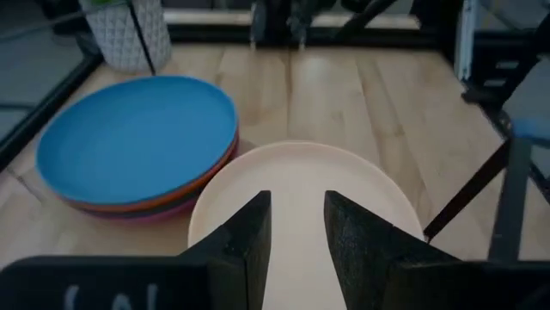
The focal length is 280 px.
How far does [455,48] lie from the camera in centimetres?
57.0

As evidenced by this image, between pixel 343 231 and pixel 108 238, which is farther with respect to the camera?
pixel 108 238

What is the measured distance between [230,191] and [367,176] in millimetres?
139

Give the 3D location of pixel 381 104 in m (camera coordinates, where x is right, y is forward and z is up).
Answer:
(0.182, 0.487, 0.093)

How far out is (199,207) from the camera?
254 millimetres

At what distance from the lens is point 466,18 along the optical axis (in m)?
0.545

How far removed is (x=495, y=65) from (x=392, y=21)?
25.7cm

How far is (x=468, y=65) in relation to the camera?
55.4 cm

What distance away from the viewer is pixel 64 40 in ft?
7.796

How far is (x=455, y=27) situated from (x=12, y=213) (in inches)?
32.26

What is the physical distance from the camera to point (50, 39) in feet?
7.770

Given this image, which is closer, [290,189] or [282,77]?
[290,189]

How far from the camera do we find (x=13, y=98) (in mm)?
1815

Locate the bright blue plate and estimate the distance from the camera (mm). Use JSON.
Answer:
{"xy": [137, 137], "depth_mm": 324}

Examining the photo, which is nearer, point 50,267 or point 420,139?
point 50,267

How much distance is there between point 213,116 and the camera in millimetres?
336

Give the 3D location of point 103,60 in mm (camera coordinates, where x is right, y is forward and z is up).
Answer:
(-357, 566, 199)

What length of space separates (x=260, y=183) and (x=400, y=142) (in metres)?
0.245

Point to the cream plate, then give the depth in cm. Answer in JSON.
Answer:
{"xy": [296, 168], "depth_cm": 30.8}
